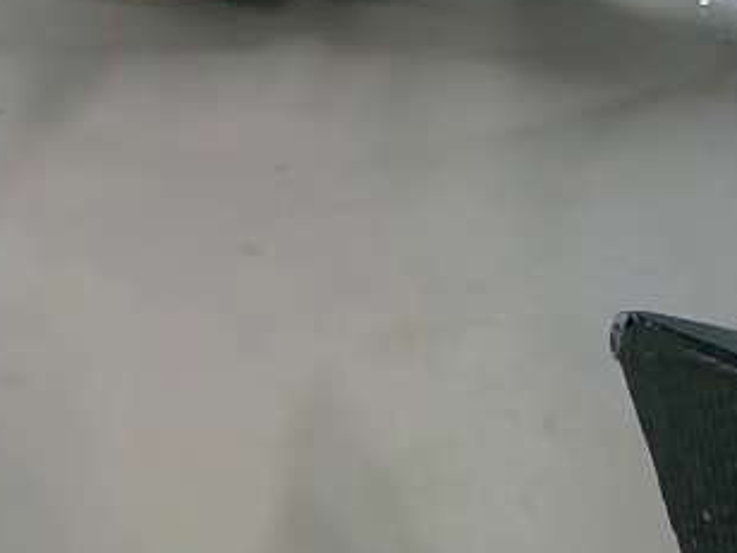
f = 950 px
Answer this for the image: the spot at x=532, y=163 closer to the camera than the spot at x=32, y=51? Answer yes or no. yes
If you stretched a string from the spot at x=228, y=161 straight to the spot at x=34, y=211, how long would it be? Tell me briefly. About 0.053 m, straight-line.
Give me the depth of the spot at x=599, y=116. Tell me briefly. 0.272 m from the camera.
